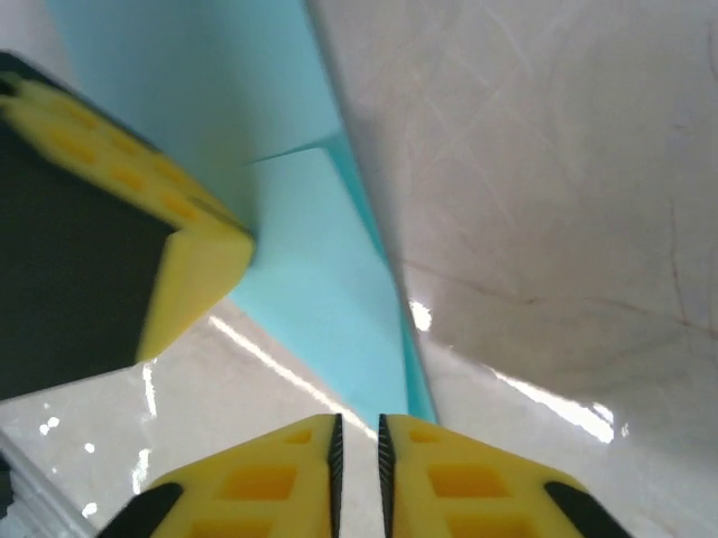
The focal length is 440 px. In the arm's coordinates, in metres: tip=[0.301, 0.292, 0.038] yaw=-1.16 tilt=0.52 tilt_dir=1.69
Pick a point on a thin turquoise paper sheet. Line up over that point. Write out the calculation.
Thin turquoise paper sheet: pixel (220, 81)
Going straight down, the gripper lands at: (410, 375)
Error right in the image ≈ -0.054 m
Error up in the image ≈ 0.074 m
Image right, in the arm's axes = (cos(yaw), sin(yaw)) = (cos(-1.16), sin(-1.16)) = (0.399, -0.917)
Image up, in the arm's axes = (-sin(yaw), cos(yaw)) = (0.917, 0.399)
Move = error right * image right + error up * image up = -0.054 * (0.399, -0.917) + 0.074 * (0.917, 0.399) = (0.046, 0.079) m
Target = tip + move = (0.301, 0.292) + (0.046, 0.079) = (0.347, 0.371) m
Distance to move = sqrt(0.046^2 + 0.079^2) = 0.091 m
Lined up before moving (within 0.02 m)? 0.091 >= 0.02, so no
